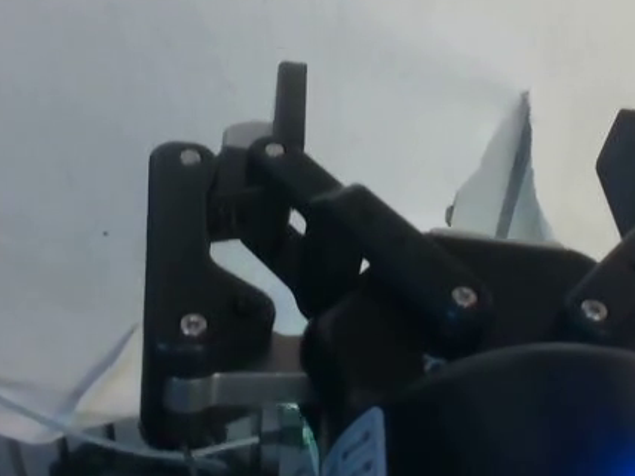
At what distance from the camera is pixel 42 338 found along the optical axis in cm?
67.9

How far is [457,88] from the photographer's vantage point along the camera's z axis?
20.44 inches

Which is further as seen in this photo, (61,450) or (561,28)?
(61,450)

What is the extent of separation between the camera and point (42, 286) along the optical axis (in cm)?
64.1

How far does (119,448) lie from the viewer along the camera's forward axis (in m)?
0.750

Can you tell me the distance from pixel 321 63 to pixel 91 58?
129mm

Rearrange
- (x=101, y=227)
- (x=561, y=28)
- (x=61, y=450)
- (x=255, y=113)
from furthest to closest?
(x=61, y=450)
(x=101, y=227)
(x=255, y=113)
(x=561, y=28)

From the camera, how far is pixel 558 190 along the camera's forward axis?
0.567 m

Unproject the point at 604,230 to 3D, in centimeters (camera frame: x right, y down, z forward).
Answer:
(18.9, -0.5, 58.9)

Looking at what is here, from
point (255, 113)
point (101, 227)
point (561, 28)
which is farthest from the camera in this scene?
point (101, 227)

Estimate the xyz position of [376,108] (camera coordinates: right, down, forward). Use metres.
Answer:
(0.035, -0.076, 0.530)

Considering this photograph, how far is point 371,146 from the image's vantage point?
54.9 cm

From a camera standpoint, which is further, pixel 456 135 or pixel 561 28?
pixel 456 135

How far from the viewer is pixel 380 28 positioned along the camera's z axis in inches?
19.47

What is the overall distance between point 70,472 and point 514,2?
544 millimetres

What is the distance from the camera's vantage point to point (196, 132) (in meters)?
0.545

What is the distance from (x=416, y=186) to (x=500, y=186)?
5.4 cm

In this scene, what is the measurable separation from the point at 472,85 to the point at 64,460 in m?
0.483

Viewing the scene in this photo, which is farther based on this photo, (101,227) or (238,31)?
(101,227)

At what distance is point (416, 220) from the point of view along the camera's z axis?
58.7cm

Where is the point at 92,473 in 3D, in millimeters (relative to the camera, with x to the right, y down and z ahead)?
(-188, 198, 770)

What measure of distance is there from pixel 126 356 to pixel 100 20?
27.9 centimetres

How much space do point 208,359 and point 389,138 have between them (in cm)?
41.3
